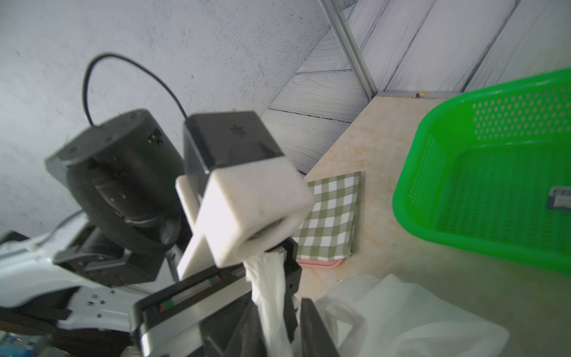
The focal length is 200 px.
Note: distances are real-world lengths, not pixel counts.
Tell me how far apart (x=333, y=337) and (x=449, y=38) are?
57.2cm

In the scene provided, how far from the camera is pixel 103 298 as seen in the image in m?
0.33

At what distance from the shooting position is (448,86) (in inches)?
19.06

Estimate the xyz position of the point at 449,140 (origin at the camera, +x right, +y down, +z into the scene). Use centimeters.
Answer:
(30.8, -8.5, 36.7)

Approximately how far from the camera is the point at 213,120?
0.07 metres

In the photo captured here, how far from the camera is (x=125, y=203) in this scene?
12.3 cm

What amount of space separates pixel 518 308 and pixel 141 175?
41.7cm

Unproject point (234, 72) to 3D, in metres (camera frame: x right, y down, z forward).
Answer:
(-0.126, -0.293, 0.536)

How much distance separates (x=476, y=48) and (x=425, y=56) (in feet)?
0.33

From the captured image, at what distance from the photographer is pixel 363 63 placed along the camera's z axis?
2.043 feet

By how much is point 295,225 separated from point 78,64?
0.61 m

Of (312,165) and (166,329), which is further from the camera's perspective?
(312,165)

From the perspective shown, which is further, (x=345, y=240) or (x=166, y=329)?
(x=345, y=240)

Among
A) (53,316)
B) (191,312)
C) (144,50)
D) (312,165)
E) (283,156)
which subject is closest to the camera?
(283,156)

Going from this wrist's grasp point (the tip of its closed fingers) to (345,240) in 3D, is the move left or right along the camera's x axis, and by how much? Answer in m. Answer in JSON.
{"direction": "right", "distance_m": 0.133}

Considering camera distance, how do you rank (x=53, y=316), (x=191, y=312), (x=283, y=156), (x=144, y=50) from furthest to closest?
1. (x=144, y=50)
2. (x=53, y=316)
3. (x=191, y=312)
4. (x=283, y=156)

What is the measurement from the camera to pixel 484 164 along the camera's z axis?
0.34 meters

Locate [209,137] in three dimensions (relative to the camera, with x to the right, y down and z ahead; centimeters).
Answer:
(-2.5, -1.6, 6.8)

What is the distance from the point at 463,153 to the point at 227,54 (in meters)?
0.56

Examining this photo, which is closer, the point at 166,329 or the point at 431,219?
the point at 166,329

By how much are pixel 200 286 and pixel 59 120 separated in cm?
59.6

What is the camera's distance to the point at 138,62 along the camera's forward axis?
452 mm

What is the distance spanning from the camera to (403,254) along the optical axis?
1.170ft

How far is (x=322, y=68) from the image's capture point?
61.1cm

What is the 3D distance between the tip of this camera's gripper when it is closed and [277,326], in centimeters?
1.3

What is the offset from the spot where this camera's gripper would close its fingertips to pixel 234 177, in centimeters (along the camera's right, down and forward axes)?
(-1.5, -5.4, -3.5)

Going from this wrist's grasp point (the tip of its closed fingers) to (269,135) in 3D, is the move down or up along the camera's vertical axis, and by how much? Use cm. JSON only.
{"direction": "up", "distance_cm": 6.9}
